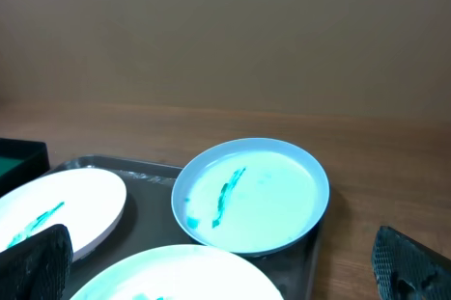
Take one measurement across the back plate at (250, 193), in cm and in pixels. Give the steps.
True span: about 18.2 cm
Edge pixels: (172, 196), (328, 196)
Apparent span = 328 - 172 = 156 px
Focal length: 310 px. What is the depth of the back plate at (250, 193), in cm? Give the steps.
Distance = focal length * true span / apparent span = 310 * 18.2 / 156 = 36.2 cm
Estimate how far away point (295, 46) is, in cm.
57.1
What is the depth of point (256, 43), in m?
0.59
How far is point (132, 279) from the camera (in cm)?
28.7
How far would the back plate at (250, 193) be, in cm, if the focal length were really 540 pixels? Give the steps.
Distance = focal length * true span / apparent span = 540 * 18.2 / 156 = 63.0 cm
